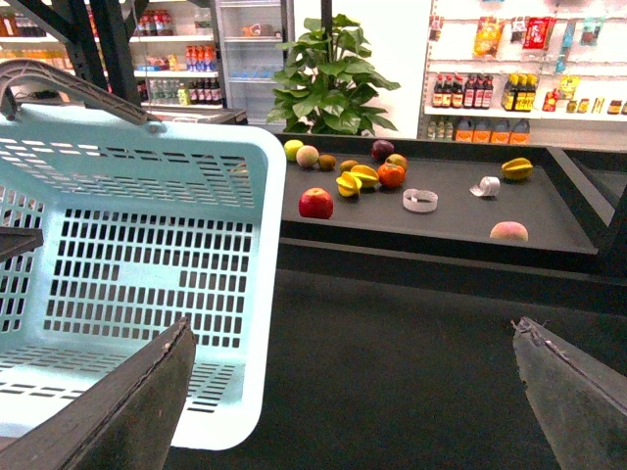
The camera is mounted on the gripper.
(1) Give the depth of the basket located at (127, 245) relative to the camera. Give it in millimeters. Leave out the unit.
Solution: 530
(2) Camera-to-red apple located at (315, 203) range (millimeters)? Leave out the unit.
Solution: 1095
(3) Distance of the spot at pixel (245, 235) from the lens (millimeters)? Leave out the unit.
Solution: 534
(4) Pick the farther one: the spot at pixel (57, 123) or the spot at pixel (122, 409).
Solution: spot at pixel (57, 123)
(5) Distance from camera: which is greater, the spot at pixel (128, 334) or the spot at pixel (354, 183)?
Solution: spot at pixel (354, 183)
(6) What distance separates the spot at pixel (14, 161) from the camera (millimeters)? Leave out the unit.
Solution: 422
